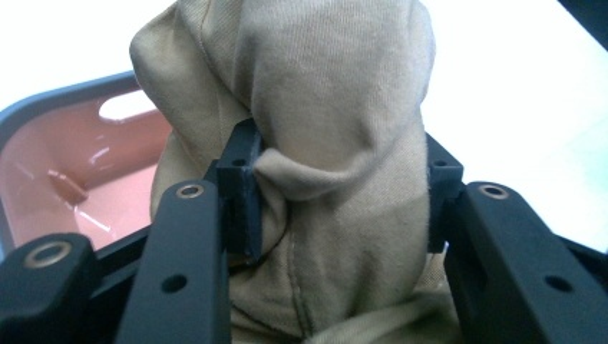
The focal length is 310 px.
Next: the orange tray near (x=65, y=178) or the surface at (x=483, y=103), which is closer to the camera?
Options: the surface at (x=483, y=103) | the orange tray near (x=65, y=178)

the orange tray near (x=65, y=178)

Depth check: is the surface at (x=350, y=16) in front of the surface at (x=101, y=123) from the camera's point of view?
Options: No | Yes

Yes

At what distance from the camera does the surface at (x=561, y=79) appear?
Options: 71.0 centimetres | 43.7 centimetres

43.7 centimetres

I'd like the distance from the camera to the surface at (x=343, y=73).
Options: 28.4 centimetres | 7.8 centimetres | 14.9 centimetres | 4.1 centimetres

7.8 centimetres

Tell me which of the surface at (x=89, y=275) and the surface at (x=561, y=35) is more distant from the lens.
Options: the surface at (x=561, y=35) | the surface at (x=89, y=275)

the surface at (x=561, y=35)

